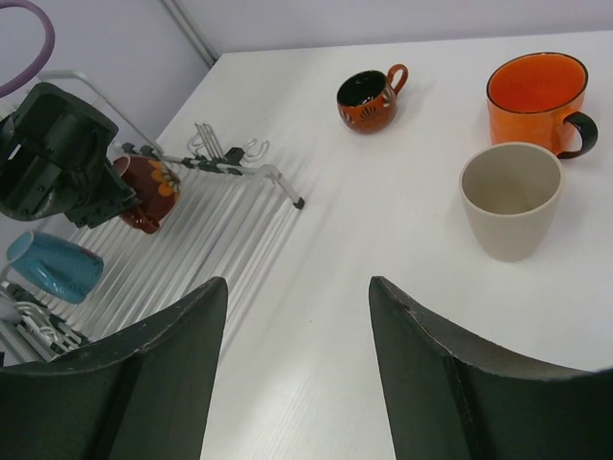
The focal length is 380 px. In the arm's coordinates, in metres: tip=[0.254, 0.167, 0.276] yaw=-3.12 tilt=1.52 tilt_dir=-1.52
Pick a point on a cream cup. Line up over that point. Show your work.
Cream cup: pixel (510, 201)
Where the gripper would land: (414, 411)
Offset right in the image ≈ 0.133 m
Offset up in the image ≈ 0.173 m
Image right, in the arm's axes = (cos(yaw), sin(yaw)) = (cos(-3.12), sin(-3.12)) = (-1.000, -0.022)
Image up, in the arm's axes = (-sin(yaw), cos(yaw)) = (0.022, -1.000)
Move = offset right × image right + offset up × image up = 0.133 × (-1.000, -0.022) + 0.173 × (0.022, -1.000) = (-0.129, -0.176) m
New position = tip + move = (0.254, 0.167) + (-0.129, -0.176) = (0.125, -0.009) m
Distance to move = √((-0.129)² + (-0.176)²) = 0.218 m
Already lined up (within 0.02 m)? 0.218 ≥ 0.02, so no
